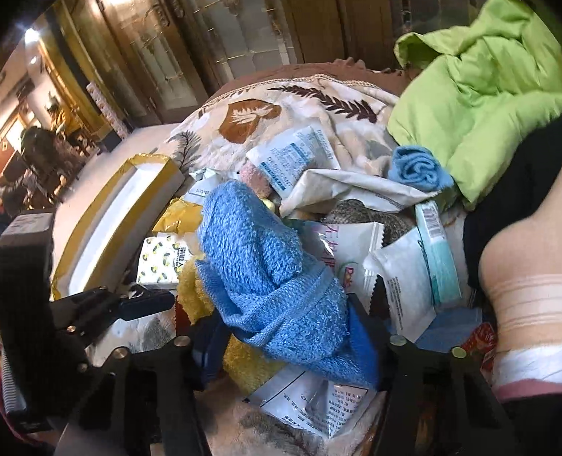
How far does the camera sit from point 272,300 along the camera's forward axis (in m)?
0.088

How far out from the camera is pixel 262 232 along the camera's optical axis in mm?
95

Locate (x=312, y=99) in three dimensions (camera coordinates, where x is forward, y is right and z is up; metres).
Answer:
(0.342, 0.053, 0.226)

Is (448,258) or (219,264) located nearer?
(219,264)

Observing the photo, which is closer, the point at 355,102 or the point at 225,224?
the point at 225,224

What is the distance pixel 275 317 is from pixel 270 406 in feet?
0.252

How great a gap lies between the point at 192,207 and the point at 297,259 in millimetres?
155

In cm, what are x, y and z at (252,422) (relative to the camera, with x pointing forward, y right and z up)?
(12.6, -2.4, -15.3)

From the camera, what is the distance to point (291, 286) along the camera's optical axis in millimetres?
91

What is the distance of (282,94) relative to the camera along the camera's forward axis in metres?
0.393

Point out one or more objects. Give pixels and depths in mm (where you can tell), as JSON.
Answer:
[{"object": "small rolled blue cloth", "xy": [416, 167]}, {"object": "blue towel", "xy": [267, 272], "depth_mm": 93}]

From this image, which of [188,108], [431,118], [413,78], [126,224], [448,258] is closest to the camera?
[448,258]

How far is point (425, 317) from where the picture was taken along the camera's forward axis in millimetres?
123

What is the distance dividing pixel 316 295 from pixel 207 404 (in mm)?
154

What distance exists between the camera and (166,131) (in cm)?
160.9

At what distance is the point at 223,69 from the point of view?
3.396 ft

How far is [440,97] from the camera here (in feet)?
0.665

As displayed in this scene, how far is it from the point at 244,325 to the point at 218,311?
0.052ft
